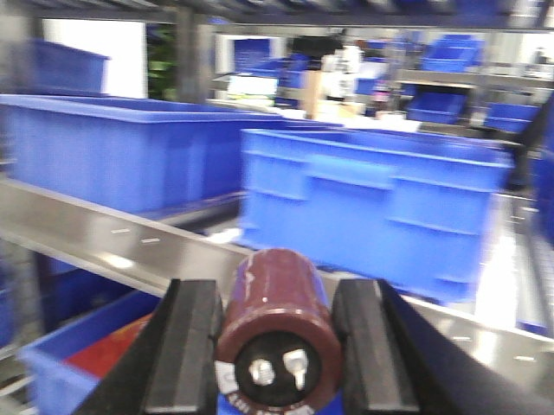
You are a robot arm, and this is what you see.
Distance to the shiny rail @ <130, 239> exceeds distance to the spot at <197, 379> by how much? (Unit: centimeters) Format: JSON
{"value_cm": 54.6}
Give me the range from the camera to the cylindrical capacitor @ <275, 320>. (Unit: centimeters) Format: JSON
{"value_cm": 9.8}
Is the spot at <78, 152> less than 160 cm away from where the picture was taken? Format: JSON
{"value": true}
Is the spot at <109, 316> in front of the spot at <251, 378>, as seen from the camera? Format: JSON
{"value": false}
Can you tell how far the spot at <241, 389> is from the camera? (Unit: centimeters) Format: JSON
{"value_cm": 9.7}
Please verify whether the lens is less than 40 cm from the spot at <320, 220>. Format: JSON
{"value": false}
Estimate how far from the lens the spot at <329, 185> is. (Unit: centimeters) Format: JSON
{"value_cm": 51.5}
